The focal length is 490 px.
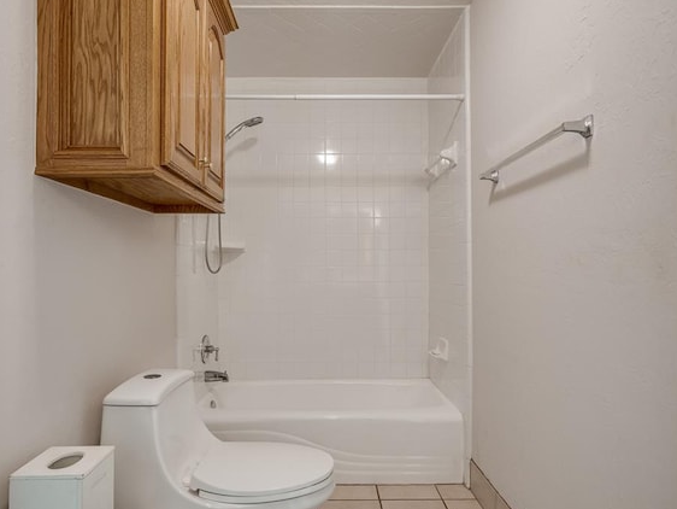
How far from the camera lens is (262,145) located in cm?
328

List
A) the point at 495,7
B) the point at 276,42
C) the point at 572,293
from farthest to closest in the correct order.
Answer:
the point at 276,42
the point at 495,7
the point at 572,293

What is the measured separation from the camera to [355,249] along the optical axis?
3274 millimetres

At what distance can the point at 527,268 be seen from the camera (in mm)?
1727

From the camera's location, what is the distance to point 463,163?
253 cm

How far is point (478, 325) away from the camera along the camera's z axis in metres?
2.27

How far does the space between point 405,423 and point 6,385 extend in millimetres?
1832

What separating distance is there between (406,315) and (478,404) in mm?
1069

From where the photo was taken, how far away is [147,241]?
1.97 meters

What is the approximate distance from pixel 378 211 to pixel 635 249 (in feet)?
7.22

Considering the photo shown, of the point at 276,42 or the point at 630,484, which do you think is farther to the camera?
the point at 276,42

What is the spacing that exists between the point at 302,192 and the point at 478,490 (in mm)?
2024

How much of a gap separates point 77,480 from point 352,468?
65.0 inches

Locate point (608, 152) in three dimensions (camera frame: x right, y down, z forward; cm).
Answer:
(68, -26, 126)

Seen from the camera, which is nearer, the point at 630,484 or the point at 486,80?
the point at 630,484

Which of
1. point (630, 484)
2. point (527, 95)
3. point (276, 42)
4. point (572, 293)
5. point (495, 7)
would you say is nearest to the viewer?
point (630, 484)

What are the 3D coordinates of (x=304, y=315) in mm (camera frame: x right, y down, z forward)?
(-231, 408, 3239)

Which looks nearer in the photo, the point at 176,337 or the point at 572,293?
the point at 572,293

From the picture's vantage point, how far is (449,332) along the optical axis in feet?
8.91

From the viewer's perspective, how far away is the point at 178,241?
93.8 inches

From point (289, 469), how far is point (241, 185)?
2.13 m

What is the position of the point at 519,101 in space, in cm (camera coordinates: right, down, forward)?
(67, -56, 183)

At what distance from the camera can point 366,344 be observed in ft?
10.7
